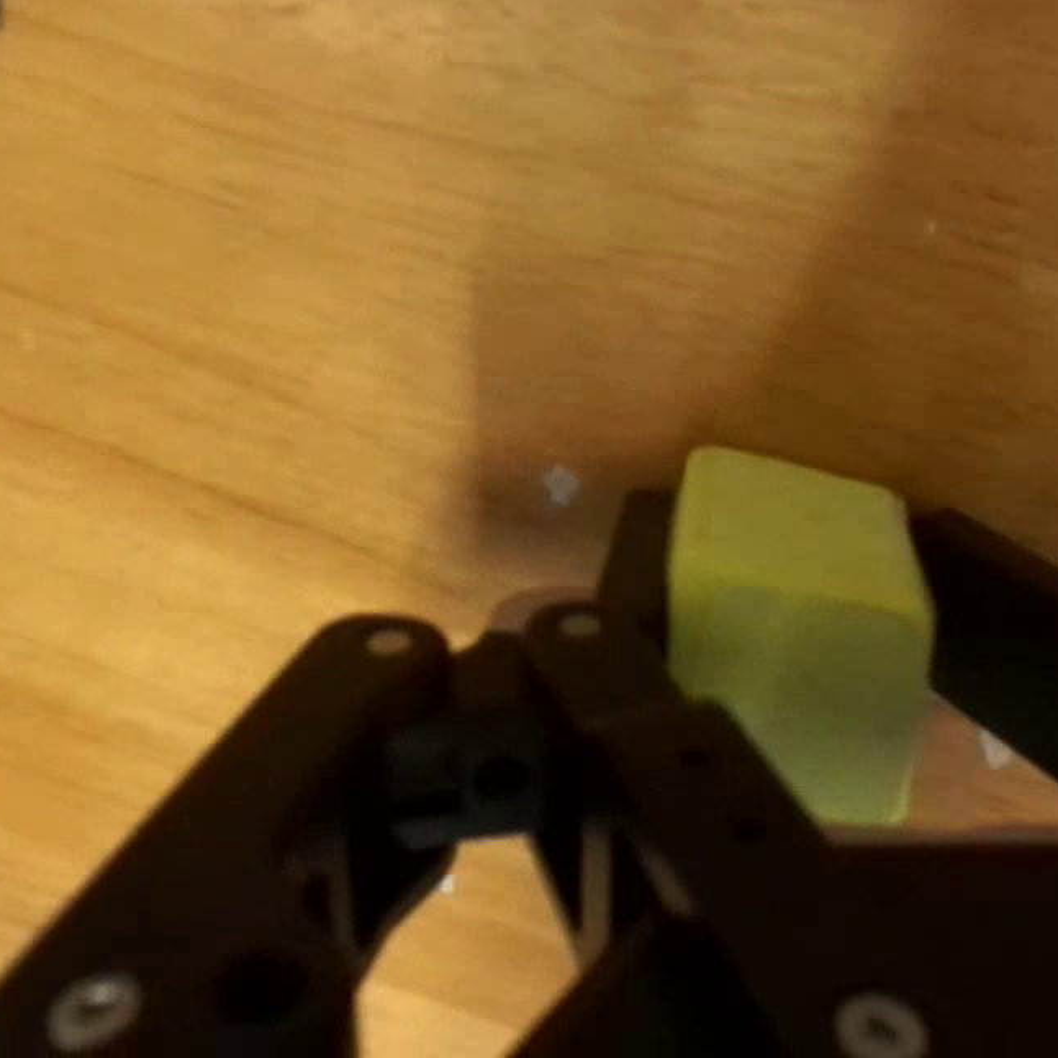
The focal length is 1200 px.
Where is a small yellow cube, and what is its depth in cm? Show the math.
Location: (801, 673)
Opposite edges: (665, 611), (929, 667)
Apparent span = √((929 - 665)² + (667 - 611)²) = 270 px
Actual span ≈ 3.0 cm
Depth = focal length × actual span / apparent span = 1200 × 3.0 / 270 = 13.3 cm
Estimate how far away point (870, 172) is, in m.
0.148
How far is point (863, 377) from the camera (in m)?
0.158
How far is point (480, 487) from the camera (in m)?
0.173
